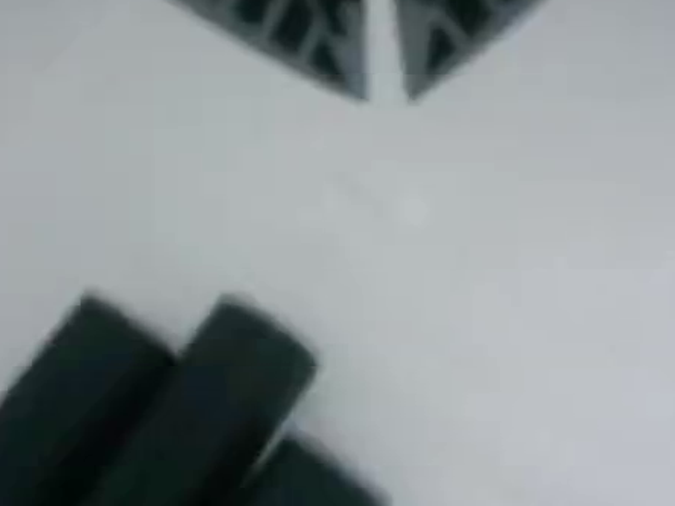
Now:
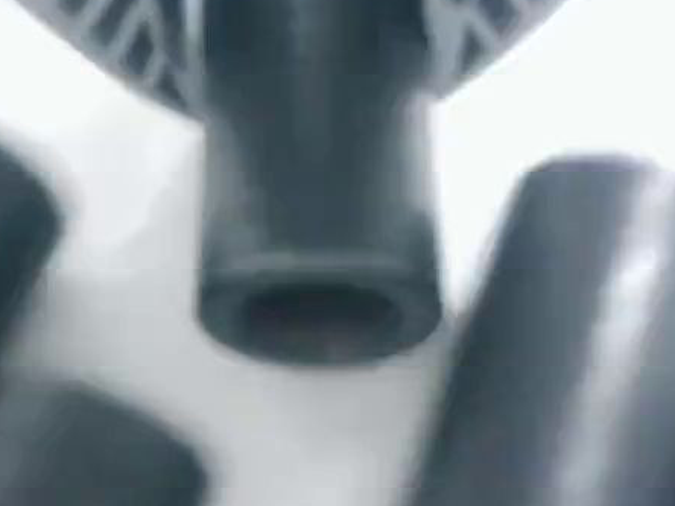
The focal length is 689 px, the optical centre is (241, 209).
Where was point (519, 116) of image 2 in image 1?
[432, 134]
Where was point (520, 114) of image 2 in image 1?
[433, 134]
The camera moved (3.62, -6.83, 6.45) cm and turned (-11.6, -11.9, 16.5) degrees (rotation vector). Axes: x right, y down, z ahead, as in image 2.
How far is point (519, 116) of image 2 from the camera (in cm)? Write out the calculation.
In image 1: (432, 134)
Lens distortion: small
With the camera's turn undone = (432, 134) rotated by (11.6, 11.9, -16.5) degrees = (556, -106)
Parallax in y = -106 − 116 = -222 px
Pixels from centre = -106 − 209 = -315 px
Depth = (focal length × move down − pixels from centre × move ahead) / parallax = (689 × (-6.83) − (-315) × 6.45) / (-222) = (-4705.87 − (-2031.75)) / (-222) = -2674.12 / (-222) = 12.0 cm
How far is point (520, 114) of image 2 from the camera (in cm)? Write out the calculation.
In image 1: (433, 134)
Lens distortion: small
With the camera's turn undone = (433, 134) rotated by (11.6, 11.9, -16.5) degrees = (557, -106)
Parallax in y = -106 − 114 = -220 px
Pixels from centre = -106 − 209 = -315 px
Depth = (focal length × move down − pixels from centre × move ahead) / parallax = (689 × (-6.83) − (-315) × 6.45) / (-220) = (-4705.87 − (-2031.75)) / (-220) = -2674.12 / (-220) = 12.2 cm
